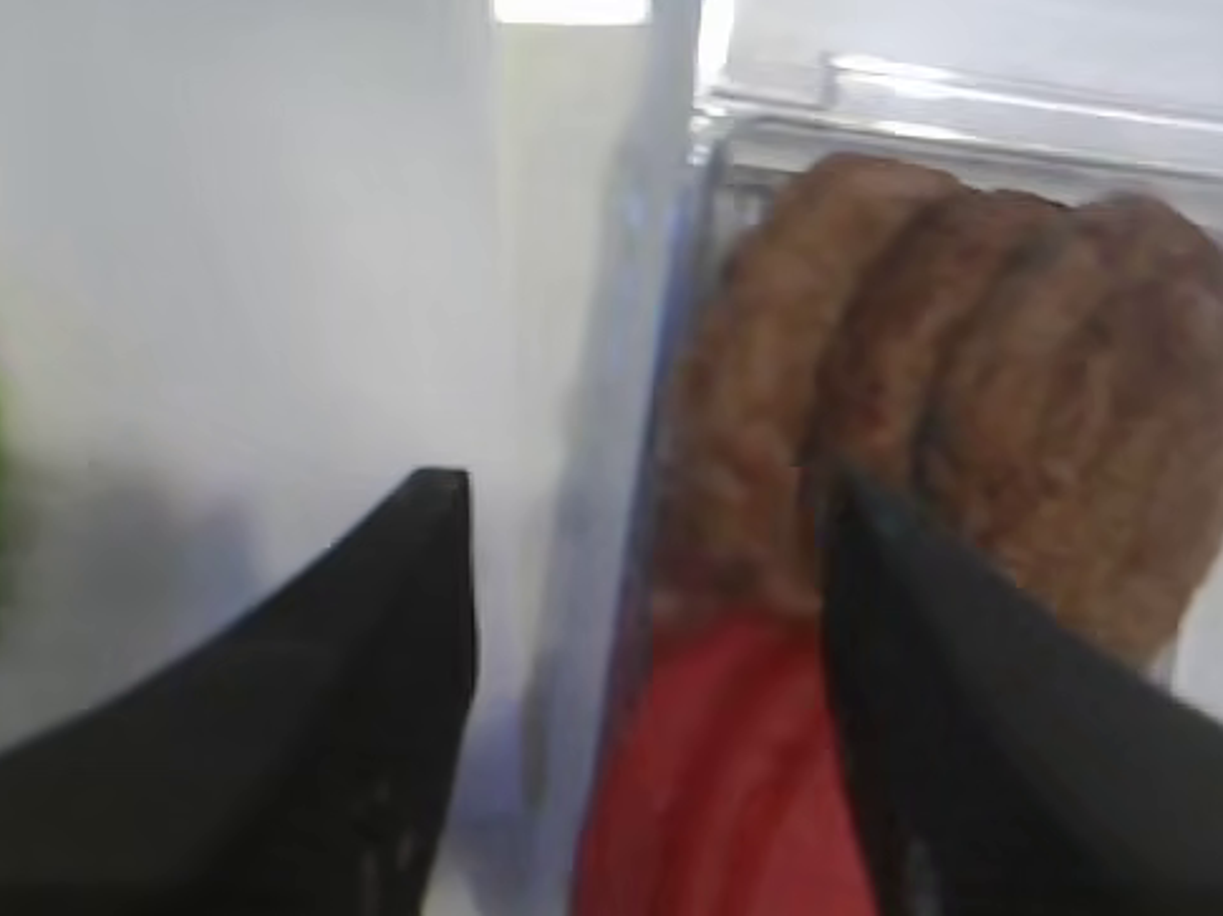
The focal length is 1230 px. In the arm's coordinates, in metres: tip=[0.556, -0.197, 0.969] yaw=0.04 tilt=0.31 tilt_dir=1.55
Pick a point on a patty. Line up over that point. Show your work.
Patty: pixel (750, 364)
Going straight down, the gripper lands at: (643, 460)
Offset right in the image ≈ 0.018 m
Offset up in the image ≈ 0.018 m
Image right, in the arm's axes = (cos(yaw), sin(yaw)) = (cos(0.04), sin(0.04)) = (0.999, 0.040)
Image up, in the arm's axes = (-sin(yaw), cos(yaw)) = (-0.040, 0.999)
Move = offset right × image right + offset up × image up = 0.018 × (0.999, 0.040) + 0.018 × (-0.040, 0.999) = (0.017, 0.019) m
Target = tip + move = (0.556, -0.197) + (0.017, 0.019) = (0.573, -0.178) m
Distance to move = √(0.017² + 0.019²) = 0.025 m
Already lined up (within 0.02 m)? 0.025 ≥ 0.02, so no
